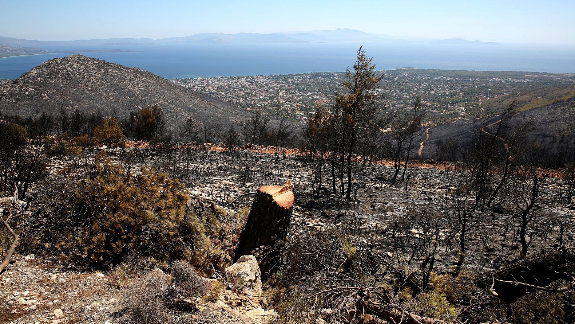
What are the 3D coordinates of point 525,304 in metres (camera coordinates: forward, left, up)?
(3.17, -2.70, -1.61)

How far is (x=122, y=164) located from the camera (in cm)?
1063

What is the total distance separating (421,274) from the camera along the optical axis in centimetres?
408

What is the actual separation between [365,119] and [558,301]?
23.0ft

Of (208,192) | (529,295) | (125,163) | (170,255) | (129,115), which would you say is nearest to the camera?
(529,295)

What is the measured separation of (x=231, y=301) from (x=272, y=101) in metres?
77.9

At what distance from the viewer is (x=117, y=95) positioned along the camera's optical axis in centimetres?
4068

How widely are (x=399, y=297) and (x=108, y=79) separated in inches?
2021

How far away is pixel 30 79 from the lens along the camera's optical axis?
3733cm

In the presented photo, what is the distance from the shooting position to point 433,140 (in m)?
37.9

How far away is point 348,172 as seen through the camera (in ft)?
32.2

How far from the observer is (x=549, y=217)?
22.5 feet

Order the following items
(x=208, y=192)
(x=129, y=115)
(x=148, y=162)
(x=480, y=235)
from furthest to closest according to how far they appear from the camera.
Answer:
(x=129, y=115), (x=148, y=162), (x=208, y=192), (x=480, y=235)

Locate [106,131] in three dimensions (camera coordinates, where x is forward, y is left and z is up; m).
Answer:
(17.56, 11.38, 1.94)

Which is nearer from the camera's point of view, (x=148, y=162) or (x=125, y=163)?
(x=125, y=163)

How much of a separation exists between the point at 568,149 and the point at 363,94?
1051 inches

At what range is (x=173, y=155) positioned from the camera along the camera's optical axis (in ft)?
48.0

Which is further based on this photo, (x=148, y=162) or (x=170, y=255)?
(x=148, y=162)

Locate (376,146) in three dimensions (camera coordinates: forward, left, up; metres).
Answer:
(11.70, -3.75, 0.66)

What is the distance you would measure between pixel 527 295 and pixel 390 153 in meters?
15.4

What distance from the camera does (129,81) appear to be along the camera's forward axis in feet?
147

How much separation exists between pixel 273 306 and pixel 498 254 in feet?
16.0

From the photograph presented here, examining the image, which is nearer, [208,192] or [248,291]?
[248,291]
